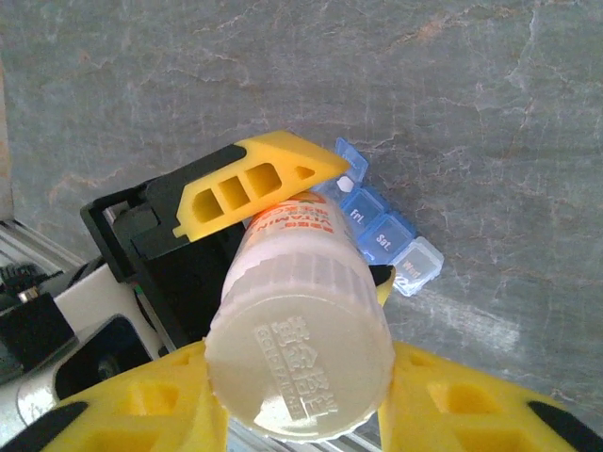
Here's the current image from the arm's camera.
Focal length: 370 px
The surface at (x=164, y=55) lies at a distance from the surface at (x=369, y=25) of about 8.3 inches.
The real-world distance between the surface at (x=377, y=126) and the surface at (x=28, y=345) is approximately 9.8 inches.
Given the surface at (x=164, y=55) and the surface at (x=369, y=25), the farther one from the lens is the surface at (x=164, y=55).
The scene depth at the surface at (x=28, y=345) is 3.8 inches.
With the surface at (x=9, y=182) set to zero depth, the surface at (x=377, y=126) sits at -12.3 inches.
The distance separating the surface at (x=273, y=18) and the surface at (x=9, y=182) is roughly 21.8 inches.
